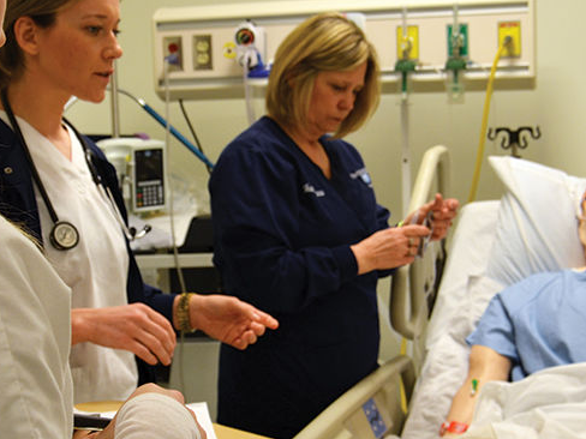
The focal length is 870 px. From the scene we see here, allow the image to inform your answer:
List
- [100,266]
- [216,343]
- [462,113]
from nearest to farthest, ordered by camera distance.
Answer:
[100,266], [216,343], [462,113]

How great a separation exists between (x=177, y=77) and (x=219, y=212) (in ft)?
4.43

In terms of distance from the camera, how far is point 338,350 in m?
2.27

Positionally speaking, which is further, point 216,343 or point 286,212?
point 216,343

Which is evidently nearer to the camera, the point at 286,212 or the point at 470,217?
the point at 286,212

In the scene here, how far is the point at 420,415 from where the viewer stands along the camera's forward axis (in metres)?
2.40

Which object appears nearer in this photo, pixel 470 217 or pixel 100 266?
pixel 100 266

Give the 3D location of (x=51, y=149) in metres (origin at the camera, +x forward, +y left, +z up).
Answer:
(1.59, 0.44, 0.13)

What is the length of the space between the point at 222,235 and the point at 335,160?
1.43 ft

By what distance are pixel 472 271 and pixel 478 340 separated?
1.45ft

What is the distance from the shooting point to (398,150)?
387 cm

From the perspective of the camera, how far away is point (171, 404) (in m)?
0.77

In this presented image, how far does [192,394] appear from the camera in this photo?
3.34 m

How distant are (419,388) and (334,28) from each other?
40.6 inches

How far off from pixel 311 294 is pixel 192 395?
1.38m

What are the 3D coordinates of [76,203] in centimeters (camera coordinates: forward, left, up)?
(159, 40, 3)

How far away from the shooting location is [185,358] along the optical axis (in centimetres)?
325

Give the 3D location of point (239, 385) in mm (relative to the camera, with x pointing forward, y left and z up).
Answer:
(2257, 138, -430)

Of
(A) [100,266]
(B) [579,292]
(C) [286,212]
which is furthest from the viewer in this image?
(B) [579,292]

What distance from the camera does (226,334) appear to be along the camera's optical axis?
1.61 m

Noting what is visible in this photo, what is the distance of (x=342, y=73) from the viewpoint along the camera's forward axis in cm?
230

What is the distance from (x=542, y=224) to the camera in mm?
2978

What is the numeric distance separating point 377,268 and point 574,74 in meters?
1.80
